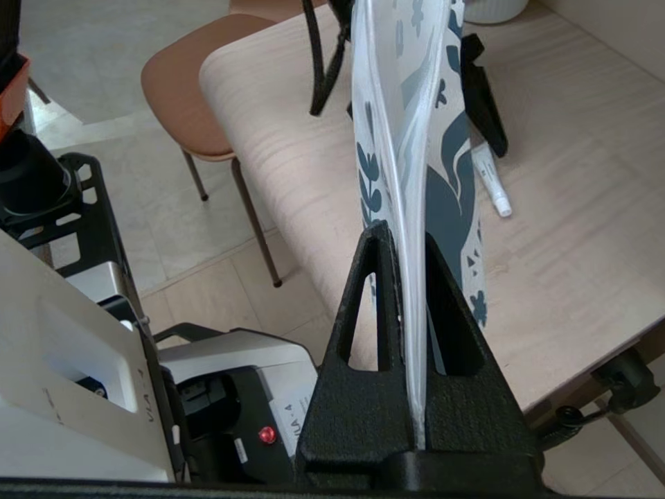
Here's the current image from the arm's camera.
What's the camera depth reading for the spot at pixel (147, 125)? [centimetres] Leave out the unit.
169.4
What depth would a depth sensor at the camera report for the spot at pixel (188, 250)? [centimetres] Leave out the unit.
135.4
How far off is the spot at pixel (133, 141) from whoever took this picture? [centimetres] Leave out the unit.
166.0
Tell me which of the spot at pixel (322, 141) and the spot at pixel (188, 335) sits nearer to the lens.
spot at pixel (322, 141)
If I drew a straight line from the spot at pixel (147, 125) to the spot at pixel (104, 281), how long would it be? [centimetres] Leave out the unit.
131.0
From the camera, how far is the spot at pixel (161, 445)? [centimetres] Leave out the unit.
45.5
The spot at pixel (104, 281) is less than 100 centimetres from camera, true?
Yes.
